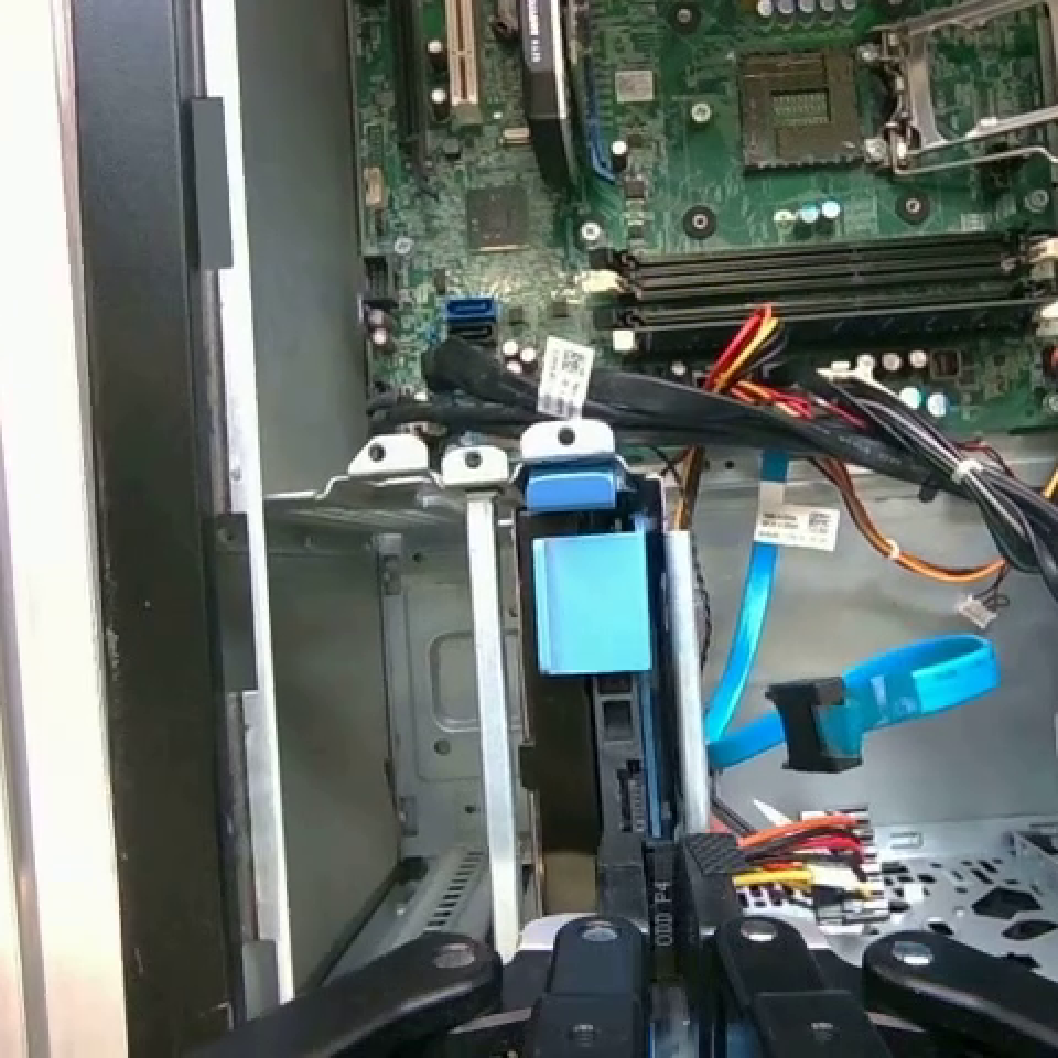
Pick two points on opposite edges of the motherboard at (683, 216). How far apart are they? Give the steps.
True span ≈ 24.4 cm
Endpoints: (362, 216), (1056, 216)
Span in pixels = 1056 - 362 = 694 px
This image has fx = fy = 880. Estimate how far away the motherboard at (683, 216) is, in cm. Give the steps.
Distance = focal length · true span / span in pixels = 880 · 24.4 / 694 = 30.9 cm
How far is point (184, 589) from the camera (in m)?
0.150
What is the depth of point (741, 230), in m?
0.307
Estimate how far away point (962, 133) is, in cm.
30.3
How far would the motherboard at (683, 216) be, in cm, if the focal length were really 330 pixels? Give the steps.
Distance = focal length · true span / span in pixels = 330 · 24.4 / 694 = 11.6 cm
